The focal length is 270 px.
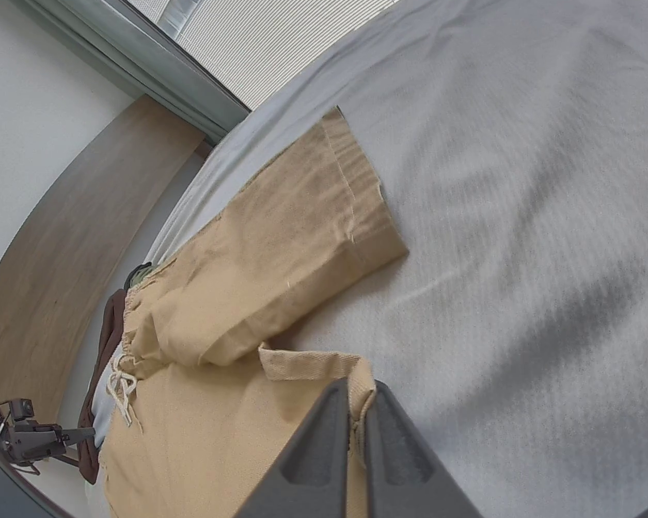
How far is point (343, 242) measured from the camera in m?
0.118

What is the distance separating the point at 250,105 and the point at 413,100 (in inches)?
49.72

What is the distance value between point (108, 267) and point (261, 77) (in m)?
1.007

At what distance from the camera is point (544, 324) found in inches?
2.37

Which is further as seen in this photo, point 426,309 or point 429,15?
point 429,15

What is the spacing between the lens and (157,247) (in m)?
0.826

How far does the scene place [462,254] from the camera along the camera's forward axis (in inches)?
3.58

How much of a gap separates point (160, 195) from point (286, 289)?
3.878 feet

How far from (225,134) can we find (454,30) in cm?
125.1

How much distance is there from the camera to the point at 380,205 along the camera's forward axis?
117mm

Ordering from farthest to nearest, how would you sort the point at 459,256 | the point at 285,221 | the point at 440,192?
the point at 285,221, the point at 440,192, the point at 459,256

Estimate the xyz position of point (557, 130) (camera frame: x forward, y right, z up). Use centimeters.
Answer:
(8.0, 9.8, 5.4)

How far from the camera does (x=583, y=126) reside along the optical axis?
71mm

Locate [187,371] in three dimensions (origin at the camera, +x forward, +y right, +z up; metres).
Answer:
(0.197, -0.110, -0.089)

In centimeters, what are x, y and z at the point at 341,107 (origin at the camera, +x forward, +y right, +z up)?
(27.8, 1.7, 17.2)

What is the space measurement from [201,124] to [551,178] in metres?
1.440

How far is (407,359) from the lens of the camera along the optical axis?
9.0 centimetres

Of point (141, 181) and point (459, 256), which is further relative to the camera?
point (141, 181)

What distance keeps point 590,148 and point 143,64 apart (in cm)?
147.6

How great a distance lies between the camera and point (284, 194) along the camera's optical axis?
24.4cm

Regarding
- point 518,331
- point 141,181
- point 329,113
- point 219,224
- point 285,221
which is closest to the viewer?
point 518,331

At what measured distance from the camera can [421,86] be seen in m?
0.181

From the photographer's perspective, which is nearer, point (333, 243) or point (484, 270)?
point (484, 270)
